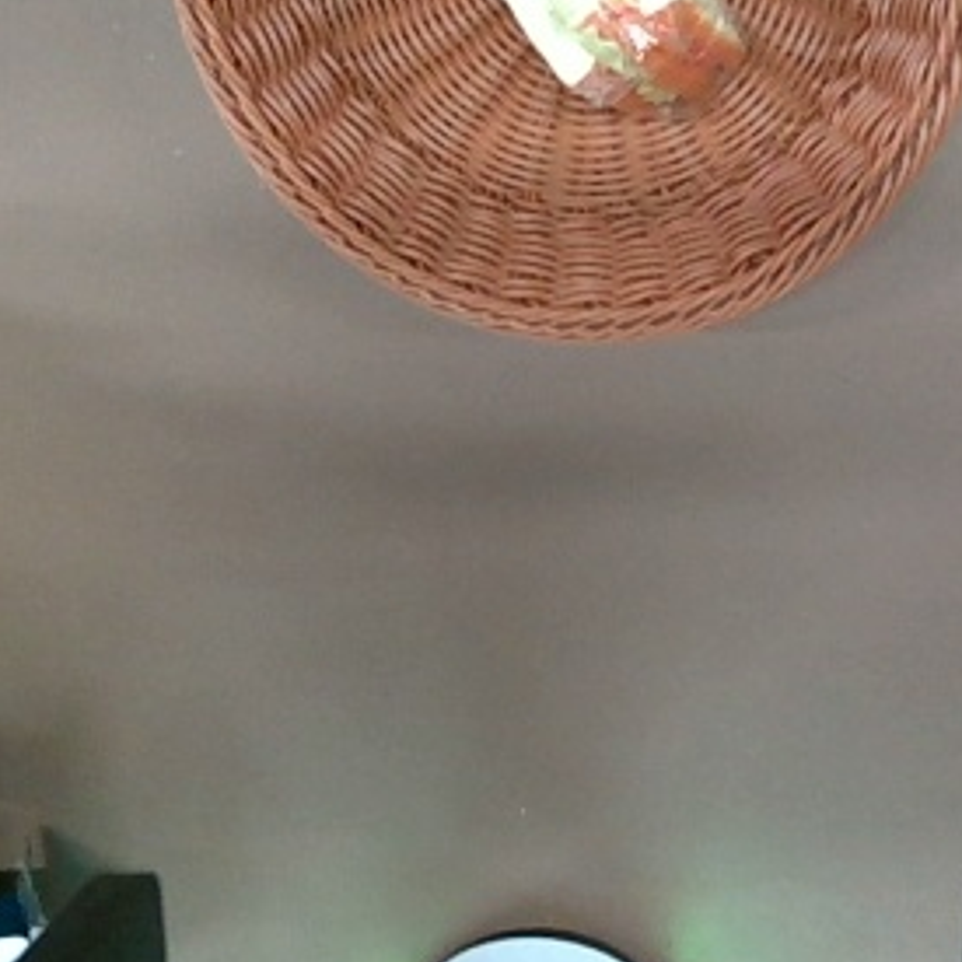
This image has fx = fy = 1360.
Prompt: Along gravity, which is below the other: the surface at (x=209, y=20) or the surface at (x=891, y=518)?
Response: Of the surface at (x=209, y=20) and the surface at (x=891, y=518), the surface at (x=891, y=518) is lower.

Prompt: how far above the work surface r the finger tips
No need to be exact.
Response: The fingertips are 43cm off the work surface.

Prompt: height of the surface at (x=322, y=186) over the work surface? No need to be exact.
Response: Relative to the work surface, the height of the surface at (x=322, y=186) is 5cm.

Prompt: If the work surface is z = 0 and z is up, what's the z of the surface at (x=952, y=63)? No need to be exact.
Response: Measured up from the work surface, the surface at (x=952, y=63) is at 6cm.

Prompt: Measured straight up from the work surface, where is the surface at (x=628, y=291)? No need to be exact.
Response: The surface at (x=628, y=291) is 5cm above the work surface.

